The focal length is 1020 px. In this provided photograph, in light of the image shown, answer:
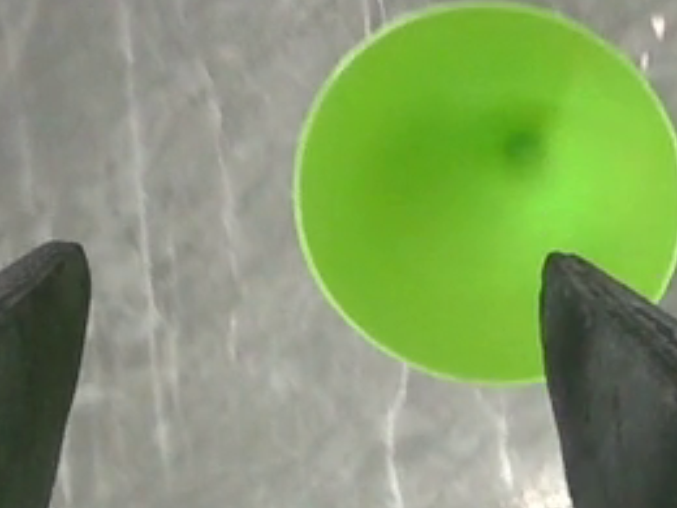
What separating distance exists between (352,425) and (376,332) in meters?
0.191

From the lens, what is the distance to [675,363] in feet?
0.327

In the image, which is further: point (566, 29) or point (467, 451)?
point (467, 451)

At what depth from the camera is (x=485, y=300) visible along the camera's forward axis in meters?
0.262

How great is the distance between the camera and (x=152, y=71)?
0.405 metres

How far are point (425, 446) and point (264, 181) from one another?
0.121m

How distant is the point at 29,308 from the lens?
0.120 metres

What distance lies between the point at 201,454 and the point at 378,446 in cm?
7.5

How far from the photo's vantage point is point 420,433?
1.339 feet

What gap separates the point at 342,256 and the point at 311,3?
177 millimetres

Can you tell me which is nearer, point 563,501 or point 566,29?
point 566,29

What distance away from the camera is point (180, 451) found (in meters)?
0.435

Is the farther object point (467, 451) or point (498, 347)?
point (467, 451)

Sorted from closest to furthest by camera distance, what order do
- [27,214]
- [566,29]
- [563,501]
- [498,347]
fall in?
[566,29] → [498,347] → [563,501] → [27,214]

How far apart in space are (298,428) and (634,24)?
20.3cm

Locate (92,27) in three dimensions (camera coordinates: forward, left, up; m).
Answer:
(0.407, 0.100, 0.093)

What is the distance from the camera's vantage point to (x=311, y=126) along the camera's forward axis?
0.734 ft

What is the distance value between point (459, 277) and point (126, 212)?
0.193 meters

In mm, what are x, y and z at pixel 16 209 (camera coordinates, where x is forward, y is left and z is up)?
(431, 137, 19)

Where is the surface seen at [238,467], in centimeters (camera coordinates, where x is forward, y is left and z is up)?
(43.0, 4.1, -8.7)

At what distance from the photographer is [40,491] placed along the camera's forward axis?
0.416 feet

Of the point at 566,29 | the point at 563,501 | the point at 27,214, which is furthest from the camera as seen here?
the point at 27,214

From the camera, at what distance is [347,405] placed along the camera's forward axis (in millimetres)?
413
